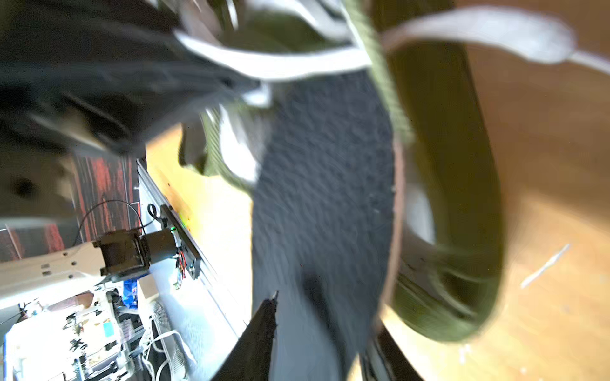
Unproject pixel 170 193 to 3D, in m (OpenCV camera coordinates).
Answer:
(-0.322, 0.010, 0.503)

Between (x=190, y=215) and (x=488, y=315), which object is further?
(x=190, y=215)

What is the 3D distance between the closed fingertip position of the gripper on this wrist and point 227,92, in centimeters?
9.4

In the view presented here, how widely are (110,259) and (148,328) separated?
0.521 m

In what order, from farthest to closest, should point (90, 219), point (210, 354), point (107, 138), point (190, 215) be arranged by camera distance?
point (90, 219) > point (210, 354) > point (190, 215) > point (107, 138)

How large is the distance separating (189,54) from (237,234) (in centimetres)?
28.3

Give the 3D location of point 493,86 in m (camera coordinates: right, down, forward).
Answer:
(0.102, -0.052, 0.116)

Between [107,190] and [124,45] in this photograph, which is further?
[107,190]

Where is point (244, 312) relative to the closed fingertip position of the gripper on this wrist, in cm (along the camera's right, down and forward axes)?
(-10.4, 14.0, 25.9)

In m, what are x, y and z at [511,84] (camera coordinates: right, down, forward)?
(0.107, -0.051, 0.112)

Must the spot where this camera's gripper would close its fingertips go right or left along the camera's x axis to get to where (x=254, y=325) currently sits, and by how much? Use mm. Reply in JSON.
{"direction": "left", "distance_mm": 20}

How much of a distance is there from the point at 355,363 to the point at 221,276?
0.365 metres

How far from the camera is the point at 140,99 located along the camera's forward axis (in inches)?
3.40

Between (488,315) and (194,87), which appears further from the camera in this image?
(488,315)

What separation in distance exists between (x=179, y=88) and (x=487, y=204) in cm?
16.6

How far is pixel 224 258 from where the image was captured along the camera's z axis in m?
0.372

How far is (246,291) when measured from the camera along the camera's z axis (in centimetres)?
33.9

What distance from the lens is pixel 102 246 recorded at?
0.392 meters

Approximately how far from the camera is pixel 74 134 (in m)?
0.083

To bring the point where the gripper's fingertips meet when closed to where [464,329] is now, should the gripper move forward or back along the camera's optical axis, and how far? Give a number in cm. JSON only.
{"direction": "forward", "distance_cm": 4.5}

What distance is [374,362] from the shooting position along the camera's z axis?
0.064 metres

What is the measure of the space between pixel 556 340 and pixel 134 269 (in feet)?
1.912

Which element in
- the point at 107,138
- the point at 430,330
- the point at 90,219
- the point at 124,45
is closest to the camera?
the point at 124,45

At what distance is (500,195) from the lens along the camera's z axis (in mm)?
122

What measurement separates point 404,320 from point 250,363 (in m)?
0.136

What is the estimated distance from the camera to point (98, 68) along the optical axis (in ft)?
0.225

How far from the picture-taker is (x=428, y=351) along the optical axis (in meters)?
0.164
